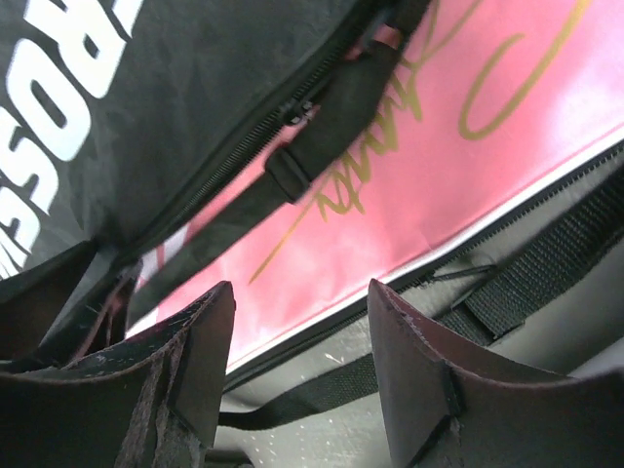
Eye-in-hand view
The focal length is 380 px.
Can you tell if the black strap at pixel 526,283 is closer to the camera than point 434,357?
No
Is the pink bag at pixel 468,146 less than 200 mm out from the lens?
Yes
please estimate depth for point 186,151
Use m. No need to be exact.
0.19 m
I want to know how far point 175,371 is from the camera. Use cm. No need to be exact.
8 cm
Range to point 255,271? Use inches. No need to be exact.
8 in
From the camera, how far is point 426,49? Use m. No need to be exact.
0.12 m
